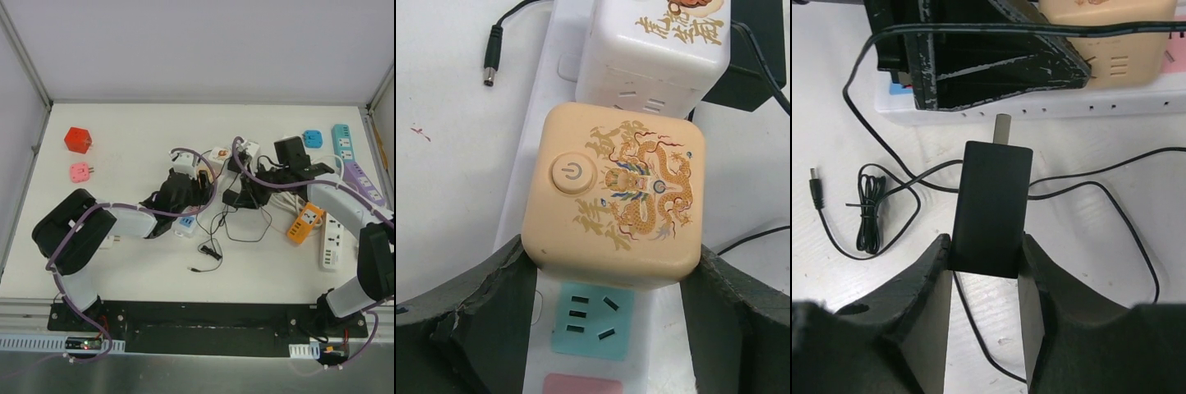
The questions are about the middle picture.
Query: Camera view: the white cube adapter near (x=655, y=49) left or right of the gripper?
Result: right
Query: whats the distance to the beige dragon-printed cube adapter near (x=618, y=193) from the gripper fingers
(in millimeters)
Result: 41 millimeters
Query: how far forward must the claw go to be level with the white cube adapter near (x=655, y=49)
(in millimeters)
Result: 54 millimeters
